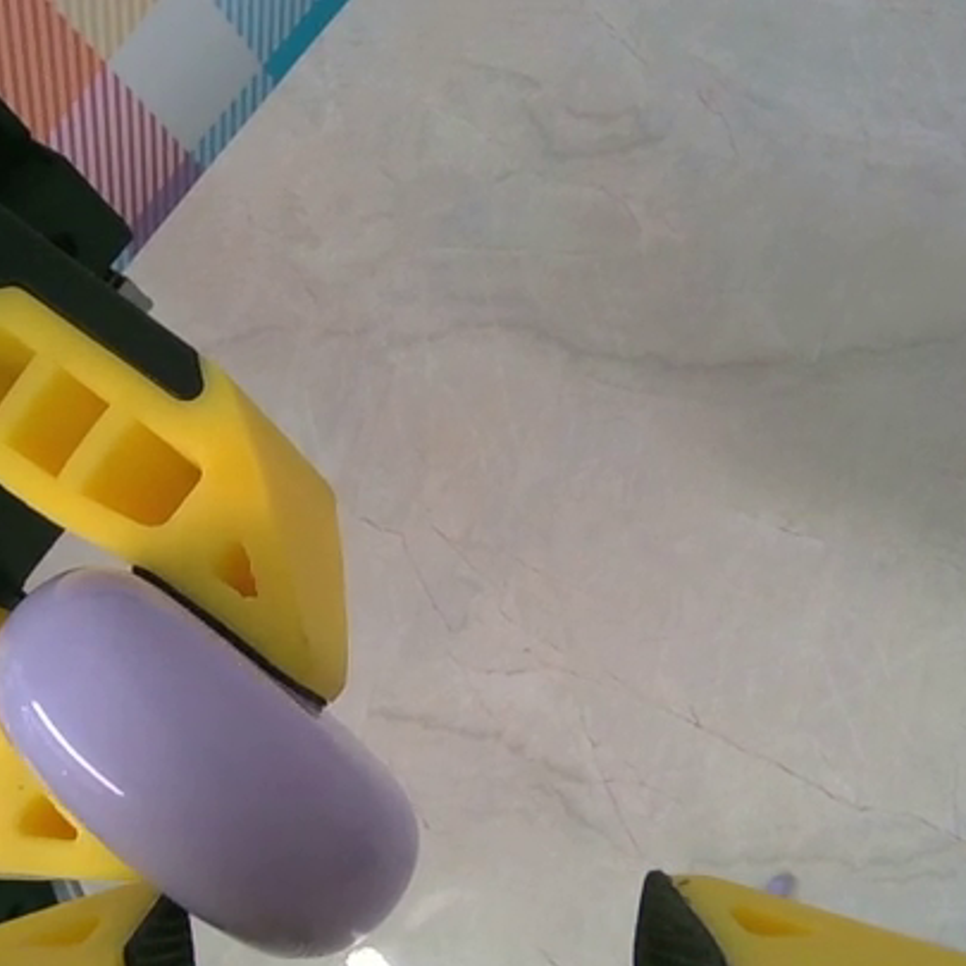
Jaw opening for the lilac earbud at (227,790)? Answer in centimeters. 2.1 cm.
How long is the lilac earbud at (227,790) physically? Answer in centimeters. 4.6 cm.
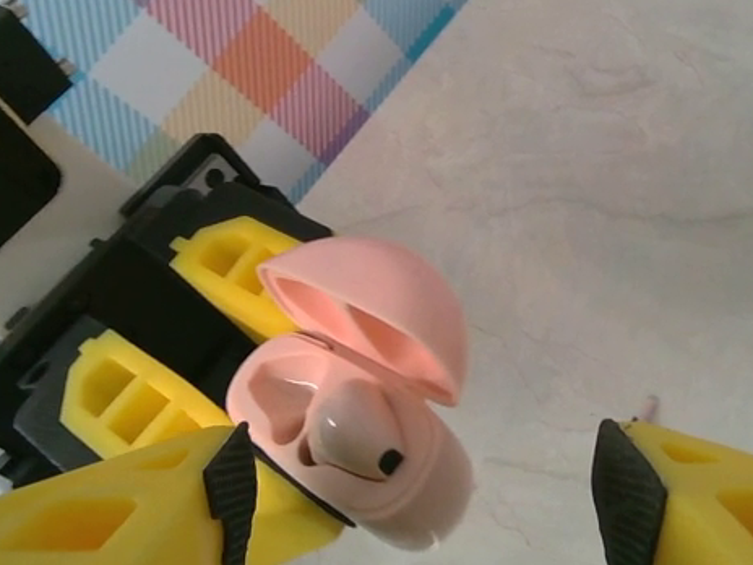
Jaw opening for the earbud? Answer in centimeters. 1.5 cm.
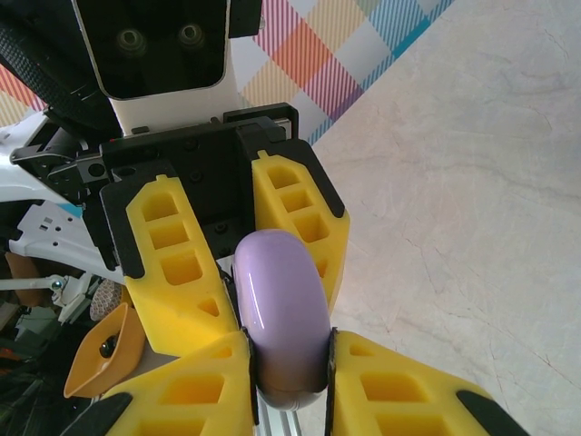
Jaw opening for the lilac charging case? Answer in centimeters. 2.0 cm.
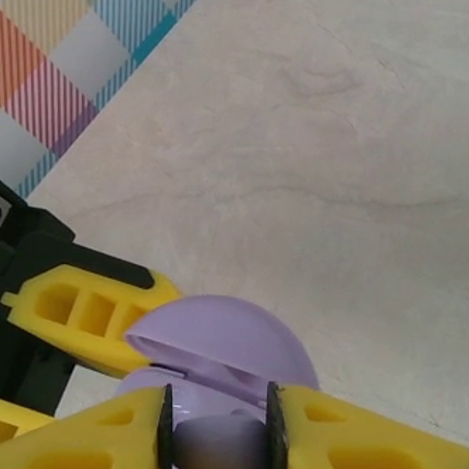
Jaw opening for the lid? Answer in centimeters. 2.0 cm.
